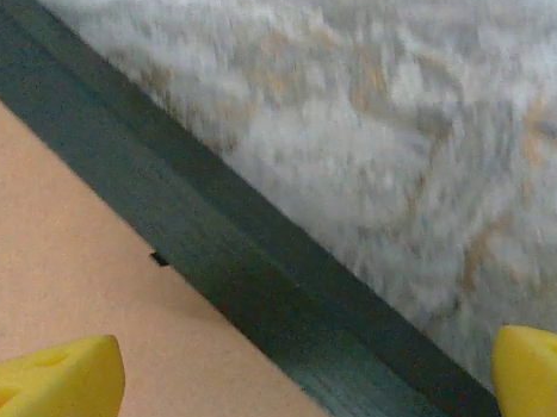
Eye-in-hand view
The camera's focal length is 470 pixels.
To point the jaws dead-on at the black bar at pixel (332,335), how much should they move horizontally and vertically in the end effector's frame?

5mm right, 0mm up.

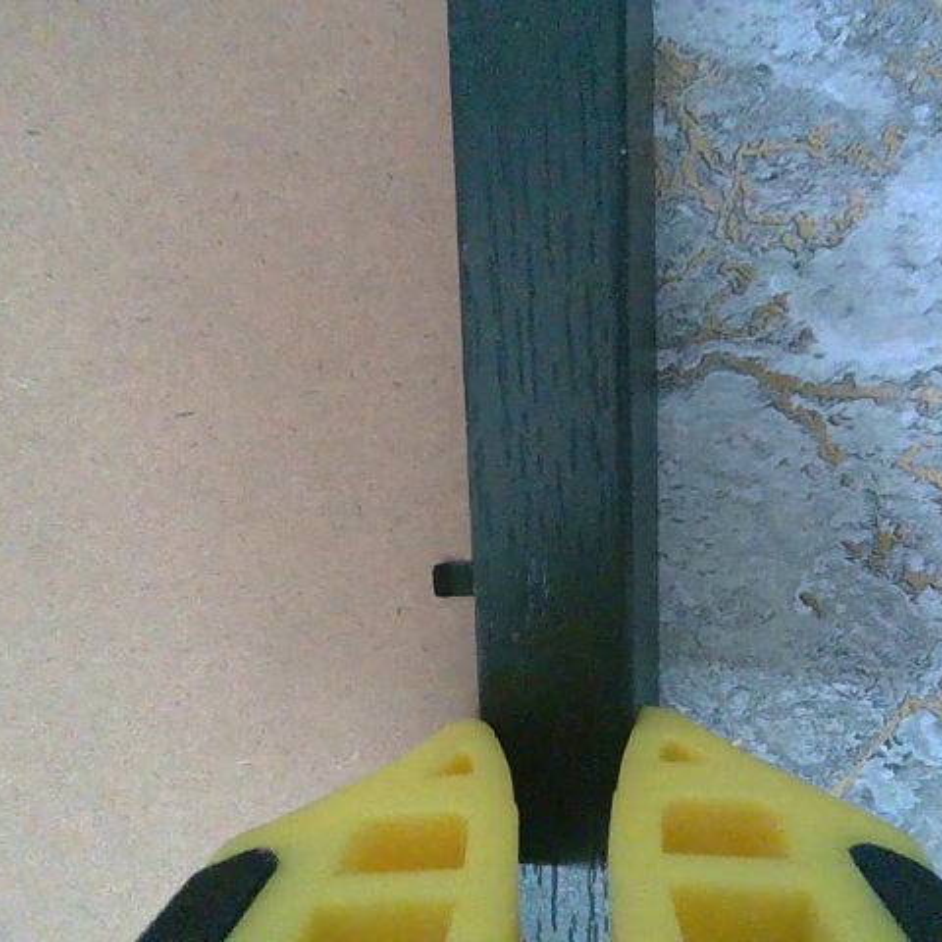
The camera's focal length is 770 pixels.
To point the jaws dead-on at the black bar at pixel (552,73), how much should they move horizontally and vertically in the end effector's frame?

1mm left, 76mm up.

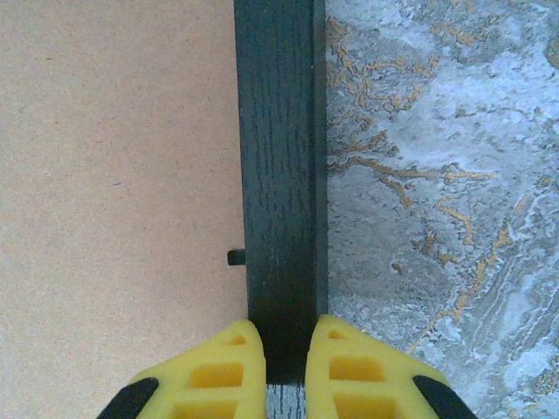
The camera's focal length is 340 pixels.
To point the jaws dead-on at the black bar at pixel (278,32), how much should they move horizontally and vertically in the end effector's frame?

2mm left, 76mm up.

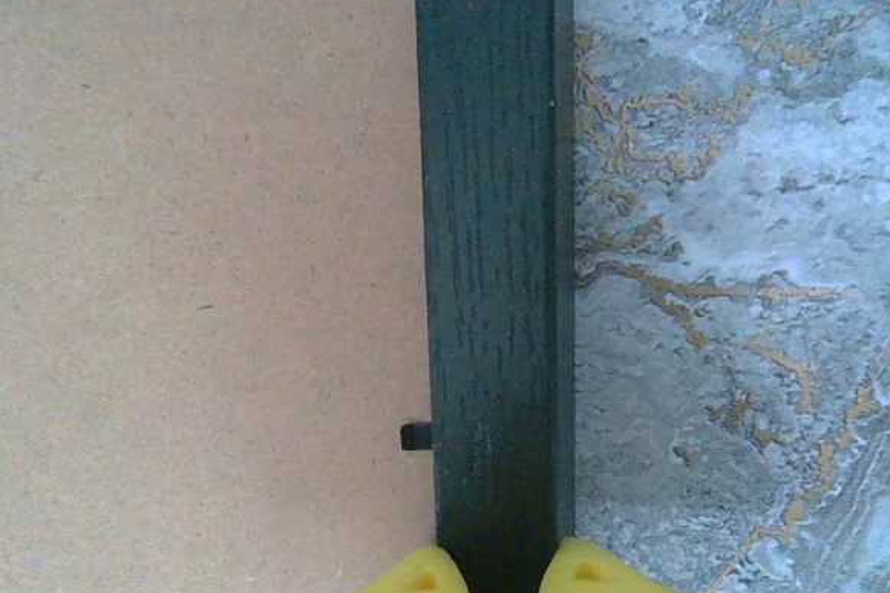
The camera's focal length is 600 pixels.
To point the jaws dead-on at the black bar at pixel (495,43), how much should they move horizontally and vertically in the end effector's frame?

1mm left, 76mm up.

